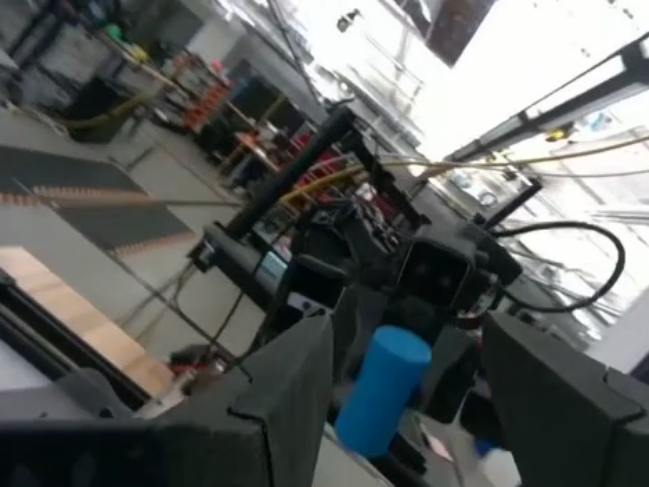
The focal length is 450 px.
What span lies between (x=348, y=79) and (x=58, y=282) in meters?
4.647

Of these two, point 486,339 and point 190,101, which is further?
point 190,101

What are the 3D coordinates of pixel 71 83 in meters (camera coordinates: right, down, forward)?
(-2.248, -1.428, 4.239)

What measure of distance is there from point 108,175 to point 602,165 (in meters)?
4.149

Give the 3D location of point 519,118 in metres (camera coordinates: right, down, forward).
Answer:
(1.269, -0.815, 2.804)

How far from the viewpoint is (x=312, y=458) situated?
0.084 meters

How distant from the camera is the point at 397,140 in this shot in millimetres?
4894

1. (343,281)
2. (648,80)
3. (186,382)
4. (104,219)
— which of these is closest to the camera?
(343,281)

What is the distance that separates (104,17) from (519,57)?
3534 mm

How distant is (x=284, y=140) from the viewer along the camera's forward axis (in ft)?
17.568

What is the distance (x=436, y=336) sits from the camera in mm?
282

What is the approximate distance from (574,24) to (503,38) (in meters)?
0.724

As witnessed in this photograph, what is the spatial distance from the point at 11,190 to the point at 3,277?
237.8 cm

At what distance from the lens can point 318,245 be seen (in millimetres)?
610

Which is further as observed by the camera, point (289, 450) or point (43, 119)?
point (43, 119)

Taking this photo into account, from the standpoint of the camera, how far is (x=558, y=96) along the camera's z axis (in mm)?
2255

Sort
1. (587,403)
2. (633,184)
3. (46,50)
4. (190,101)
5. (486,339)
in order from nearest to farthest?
(587,403) < (486,339) < (633,184) < (46,50) < (190,101)

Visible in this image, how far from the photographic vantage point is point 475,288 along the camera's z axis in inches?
12.02

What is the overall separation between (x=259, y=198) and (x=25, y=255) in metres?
0.464

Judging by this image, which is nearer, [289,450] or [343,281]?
[289,450]

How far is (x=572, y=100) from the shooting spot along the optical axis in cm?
214.7

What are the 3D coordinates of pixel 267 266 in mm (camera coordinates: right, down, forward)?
(-124, 51, 1024)

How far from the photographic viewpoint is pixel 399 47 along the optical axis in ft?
15.292
